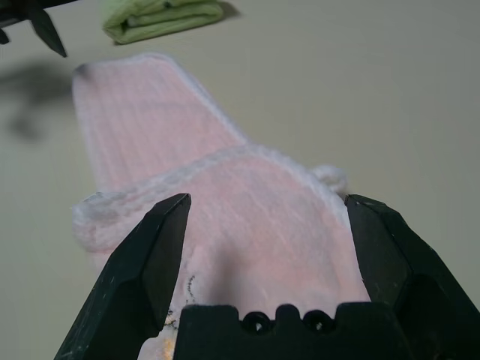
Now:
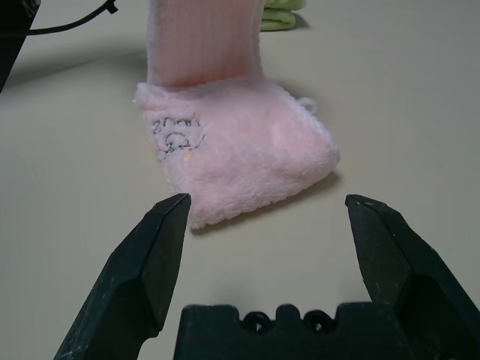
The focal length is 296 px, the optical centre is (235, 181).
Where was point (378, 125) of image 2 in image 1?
[321, 114]
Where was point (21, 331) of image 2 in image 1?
out of view
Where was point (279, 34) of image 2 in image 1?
[208, 28]
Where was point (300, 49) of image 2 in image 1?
[231, 41]
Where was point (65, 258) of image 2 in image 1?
out of view
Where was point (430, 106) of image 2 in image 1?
[376, 78]
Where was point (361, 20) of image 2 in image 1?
out of view
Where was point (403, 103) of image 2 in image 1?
[347, 81]
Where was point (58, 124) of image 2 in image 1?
out of view
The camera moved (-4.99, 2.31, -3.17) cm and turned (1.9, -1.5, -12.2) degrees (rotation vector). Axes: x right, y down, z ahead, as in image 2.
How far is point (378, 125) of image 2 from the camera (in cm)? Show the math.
Match in image 1: (321, 114)
Lens distortion: small
Without the rotation = (321, 114) rotated by (-1.9, 1.5, 12.2) degrees = (340, 144)
Parallax in x = 340 - 378 = -38 px
Pixels from centre = 340 - 235 = 105 px
Depth = (focal length * move right - pixels from centre * move ahead) / parallax = (296 * (-4.99) - 105 * (-3.17)) / (-38) = (-1477.04 - (-332.85)) / (-38) = -1144.19 / (-38) = 30.1 cm
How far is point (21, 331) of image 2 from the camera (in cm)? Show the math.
Match in image 1: out of view, so can't triangulate
Depth ≈ 15.0 cm
